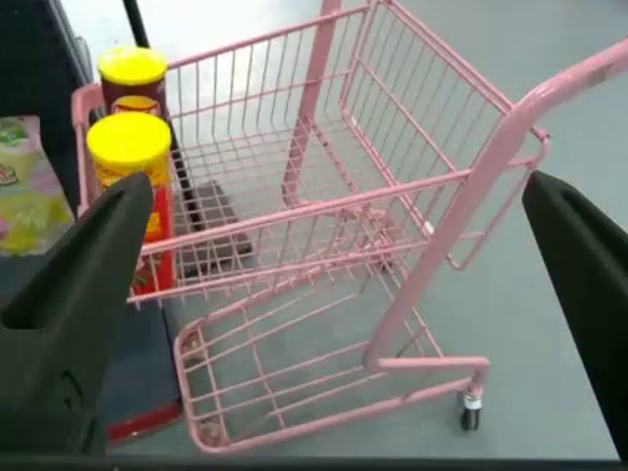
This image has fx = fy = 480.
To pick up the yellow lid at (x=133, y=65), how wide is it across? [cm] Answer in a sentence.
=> To fit around the yellow lid at (x=133, y=65), the fingers should spread 6.6 centimetres.
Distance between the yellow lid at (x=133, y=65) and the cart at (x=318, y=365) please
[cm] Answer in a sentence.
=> The yellow lid at (x=133, y=65) and the cart at (x=318, y=365) are 80.4 centimetres apart.
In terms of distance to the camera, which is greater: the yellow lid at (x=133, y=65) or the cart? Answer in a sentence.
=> Measured from the camera, the farther of the yellow lid at (x=133, y=65) and the cart is the cart.
